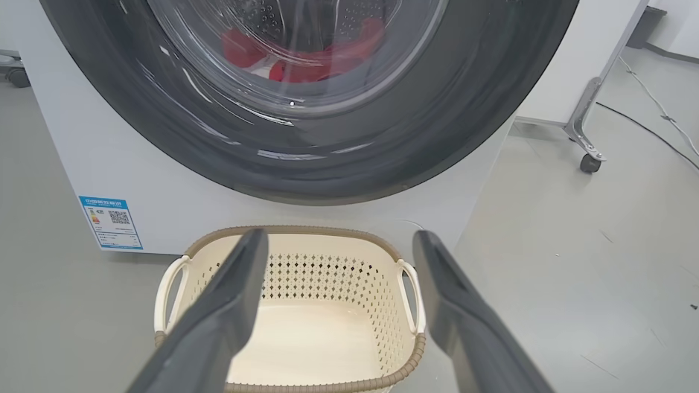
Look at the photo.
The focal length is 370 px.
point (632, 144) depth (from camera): 130.0 centimeters
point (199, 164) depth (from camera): 41.4 centimeters
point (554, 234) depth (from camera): 83.3 centimeters
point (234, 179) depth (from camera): 41.7 centimeters
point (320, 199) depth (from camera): 41.6 centimeters
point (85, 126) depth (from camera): 43.5 centimeters
